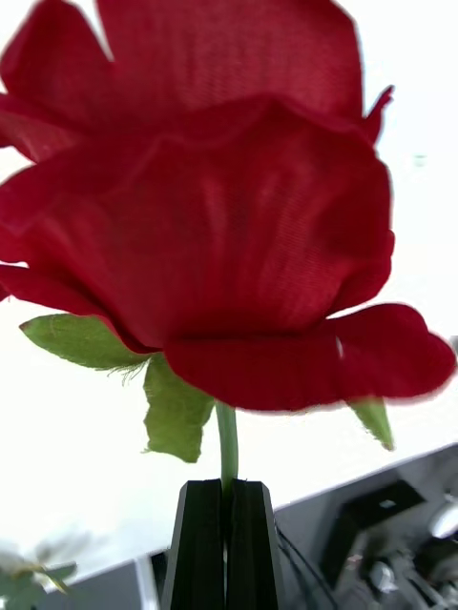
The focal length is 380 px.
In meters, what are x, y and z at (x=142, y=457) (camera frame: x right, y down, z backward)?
(-0.080, 0.145, -0.354)

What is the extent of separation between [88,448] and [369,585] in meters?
3.016

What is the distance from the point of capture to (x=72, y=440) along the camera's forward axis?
0.312 metres

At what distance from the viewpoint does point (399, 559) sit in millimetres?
2348

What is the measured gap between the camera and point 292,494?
500 millimetres

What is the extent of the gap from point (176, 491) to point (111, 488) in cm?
7.3

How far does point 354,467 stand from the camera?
1.774 feet

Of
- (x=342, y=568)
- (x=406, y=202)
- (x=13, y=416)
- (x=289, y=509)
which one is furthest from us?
(x=342, y=568)

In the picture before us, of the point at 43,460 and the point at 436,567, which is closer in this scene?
the point at 43,460

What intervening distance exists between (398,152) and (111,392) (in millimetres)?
315

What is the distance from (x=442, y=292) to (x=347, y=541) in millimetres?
2377

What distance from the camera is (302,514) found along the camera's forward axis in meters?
2.120

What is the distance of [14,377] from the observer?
266 millimetres

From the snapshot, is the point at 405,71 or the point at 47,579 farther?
the point at 47,579

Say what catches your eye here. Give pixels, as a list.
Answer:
- big red bloom [219,219]

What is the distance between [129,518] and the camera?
38.5cm

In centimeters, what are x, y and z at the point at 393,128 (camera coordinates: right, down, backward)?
(13.7, -14.6, -30.4)

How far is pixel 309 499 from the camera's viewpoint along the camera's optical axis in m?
2.078
